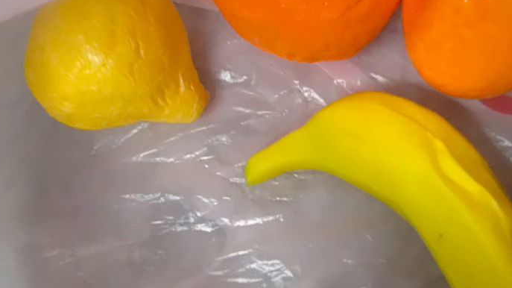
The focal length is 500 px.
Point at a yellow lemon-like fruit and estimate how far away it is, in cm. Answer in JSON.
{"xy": [110, 71], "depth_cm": 16.2}
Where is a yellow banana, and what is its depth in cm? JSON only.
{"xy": [374, 139], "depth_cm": 15.1}
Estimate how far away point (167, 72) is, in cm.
17.3
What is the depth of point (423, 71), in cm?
16.2
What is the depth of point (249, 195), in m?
0.191
